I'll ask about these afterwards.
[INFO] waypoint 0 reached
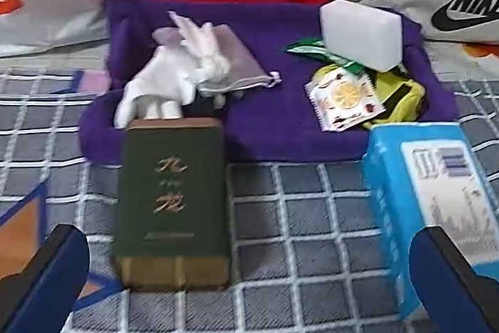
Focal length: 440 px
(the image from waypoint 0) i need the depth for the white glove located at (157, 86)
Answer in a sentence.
From where the picture was taken, the white glove located at (157, 86) is about 39.6 cm away.
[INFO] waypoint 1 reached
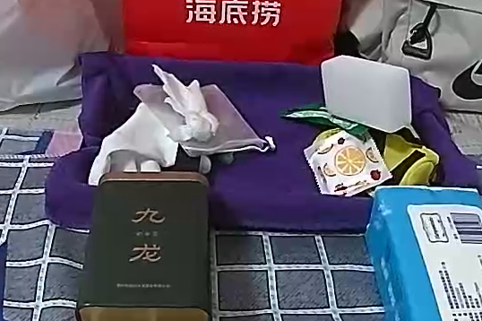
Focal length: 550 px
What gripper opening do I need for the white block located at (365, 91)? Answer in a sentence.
The white block located at (365, 91) is roughly 5.5 cm across.
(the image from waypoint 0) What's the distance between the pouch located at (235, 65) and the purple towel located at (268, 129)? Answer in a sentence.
Measured point to point, the pouch located at (235, 65) and the purple towel located at (268, 129) are 9.3 cm apart.
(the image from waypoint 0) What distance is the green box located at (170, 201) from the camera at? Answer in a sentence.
The photo places the green box located at (170, 201) at a depth of 29.0 cm.
